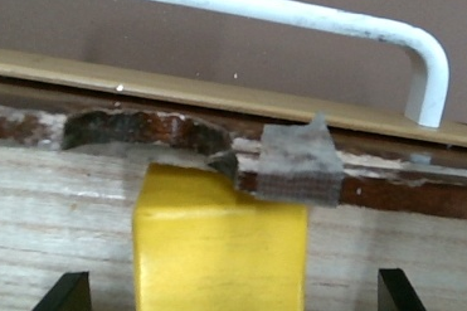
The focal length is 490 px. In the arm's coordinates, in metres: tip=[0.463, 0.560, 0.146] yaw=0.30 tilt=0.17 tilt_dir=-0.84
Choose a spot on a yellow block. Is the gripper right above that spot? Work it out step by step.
Yellow block: at (219, 260)
Spot straight below the gripper: (235, 278)
Error right in the image ≈ -0.003 m
Error up in the image ≈ 0.027 m
Image right, in the arm's axes = (cos(yaw), sin(yaw)) = (cos(0.30), sin(0.30)) = (0.955, 0.296)
Image up, in the arm's axes = (-sin(yaw), cos(yaw)) = (-0.296, 0.955)
Move = error right * image right + error up * image up = -0.003 * (0.955, 0.296) + 0.027 * (-0.296, 0.955) = (-0.011, 0.025) m
Goal = tip + move = (0.463, 0.560) + (-0.011, 0.025) = (0.452, 0.585) m
Distance to move = sqrt((-0.011)^2 + 0.025^2) = 0.027 m
Lined up (within 0.02 m)? 0.027 >= 0.02, so no
